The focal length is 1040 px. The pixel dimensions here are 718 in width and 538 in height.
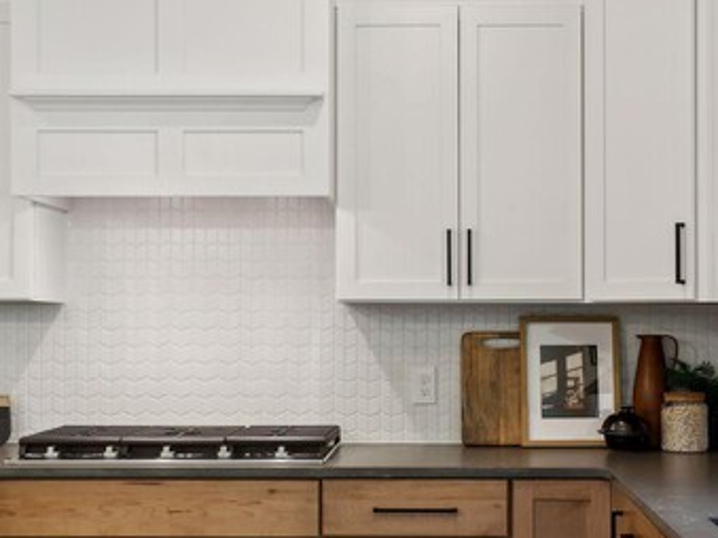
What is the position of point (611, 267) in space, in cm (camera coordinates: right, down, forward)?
(74, 0, 302)

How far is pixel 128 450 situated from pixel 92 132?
95 centimetres

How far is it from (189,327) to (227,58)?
922mm

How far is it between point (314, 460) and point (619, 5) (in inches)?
62.4

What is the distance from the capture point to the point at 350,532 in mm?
2840

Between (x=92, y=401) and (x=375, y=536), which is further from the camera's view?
(x=92, y=401)

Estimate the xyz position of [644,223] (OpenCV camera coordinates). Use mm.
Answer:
(830, -133, 2970)

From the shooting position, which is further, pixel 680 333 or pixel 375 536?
pixel 680 333

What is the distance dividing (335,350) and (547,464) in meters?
0.90

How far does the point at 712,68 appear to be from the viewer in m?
2.87

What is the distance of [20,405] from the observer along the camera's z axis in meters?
3.55

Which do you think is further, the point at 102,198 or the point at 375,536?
the point at 102,198

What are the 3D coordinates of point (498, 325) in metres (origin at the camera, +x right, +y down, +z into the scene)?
(0.47, 0.19, 3.43)

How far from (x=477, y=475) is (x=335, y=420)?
0.74m

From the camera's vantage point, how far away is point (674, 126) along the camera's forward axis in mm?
2932

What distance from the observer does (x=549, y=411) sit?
10.9ft

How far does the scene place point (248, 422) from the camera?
348cm

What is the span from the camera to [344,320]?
11.4ft

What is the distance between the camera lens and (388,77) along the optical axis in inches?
125

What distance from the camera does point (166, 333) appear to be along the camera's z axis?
3.52m

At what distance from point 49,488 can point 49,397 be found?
0.67 meters
